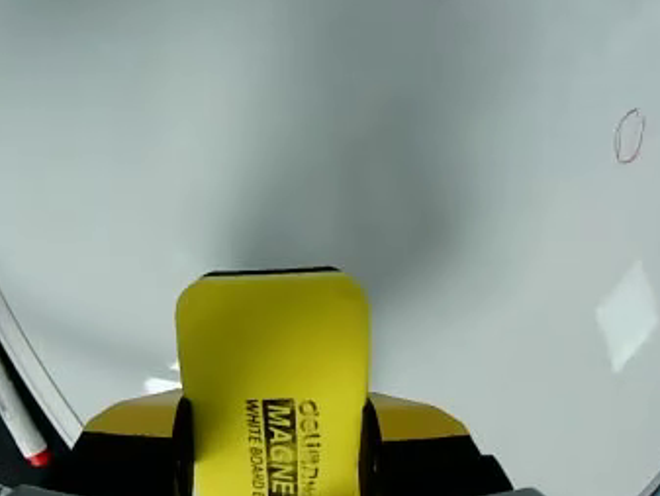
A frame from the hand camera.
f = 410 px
The eraser at (271, 349) — depth? (Unit: cm) Just the number.

9.3

The point at (488, 49) — depth? (Unit: cm) Just the number.

18.7

The point at (586, 304) — depth? (Unit: cm) Just the number.

19.8

The point at (337, 216) — depth? (Unit: cm) Just the number.

18.0

The point at (71, 118) — depth? (Unit: cm) Just the number.

16.3

The point at (310, 226) — depth? (Unit: cm) Just the number.

17.9

